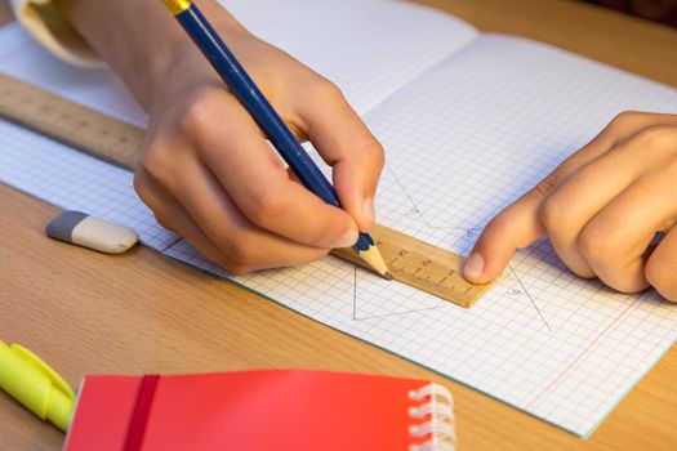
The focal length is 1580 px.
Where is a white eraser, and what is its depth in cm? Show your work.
Pixel: (92, 232)
Opposite edges: (48, 224), (138, 240)
Span in the image = sqrt((138 - 48)**2 + (240 - 224)**2) = 91 px
True span ~ 3.4 cm
Depth = focal length * true span / span in the image = 1580 * 3.4 / 91 = 59.0 cm
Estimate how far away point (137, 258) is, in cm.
58.6
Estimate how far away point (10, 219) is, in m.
0.607
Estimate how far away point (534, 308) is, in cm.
55.3
